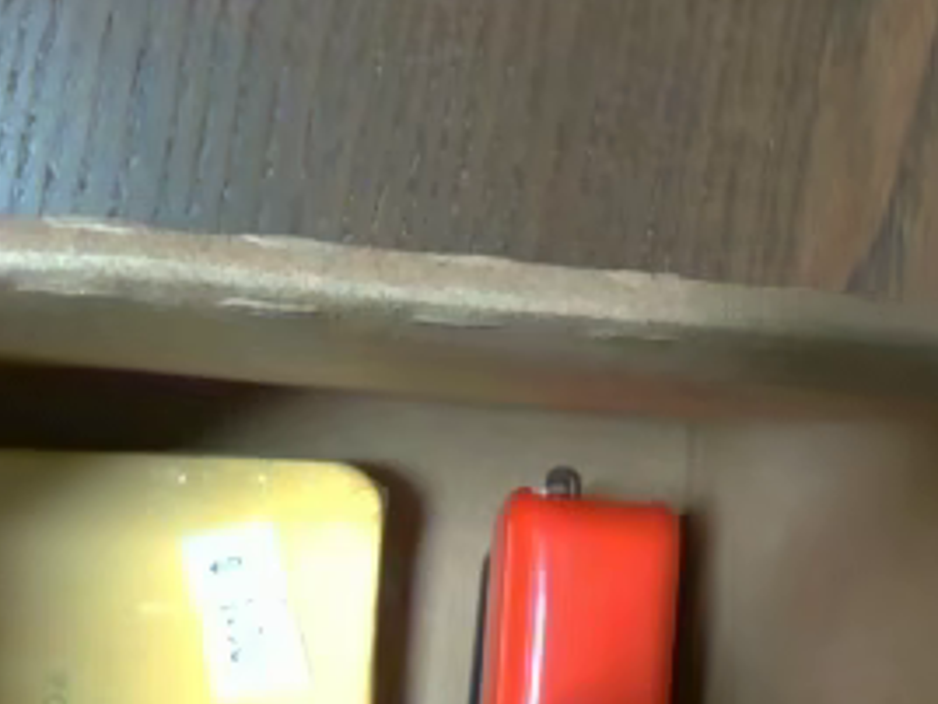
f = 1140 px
The longest measurement of the paper sticker at pixel (232, 558) is around 22 millimeters.
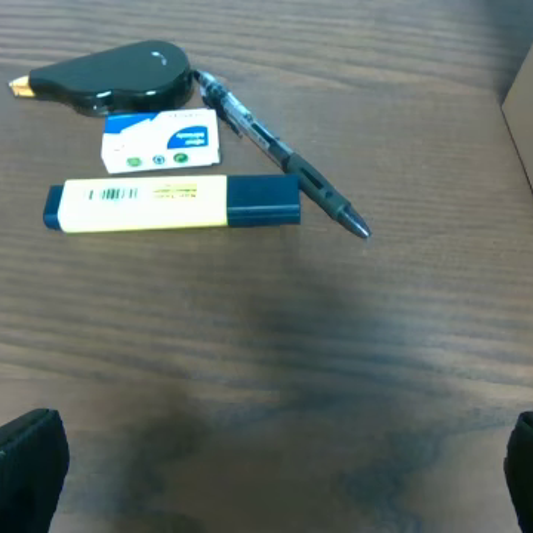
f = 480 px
The longest measurement of the white eraser at pixel (153, 141) is around 55 millimeters.
